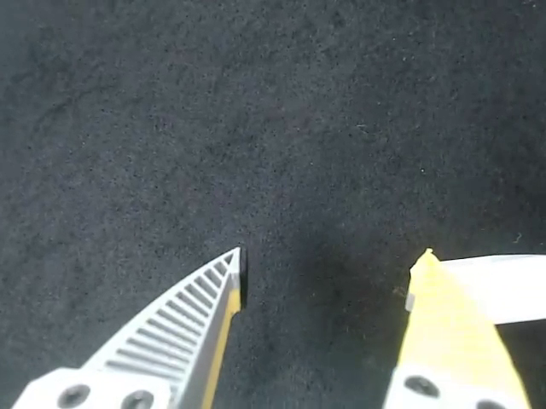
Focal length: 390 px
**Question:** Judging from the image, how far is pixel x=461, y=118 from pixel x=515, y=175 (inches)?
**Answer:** 1.2

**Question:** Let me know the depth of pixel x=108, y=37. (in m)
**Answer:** 0.170

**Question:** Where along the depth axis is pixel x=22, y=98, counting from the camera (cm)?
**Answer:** 17.1

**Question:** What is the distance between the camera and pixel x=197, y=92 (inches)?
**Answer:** 6.6

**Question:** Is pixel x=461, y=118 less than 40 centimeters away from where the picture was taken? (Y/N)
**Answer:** Y

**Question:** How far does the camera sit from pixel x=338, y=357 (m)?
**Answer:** 0.157

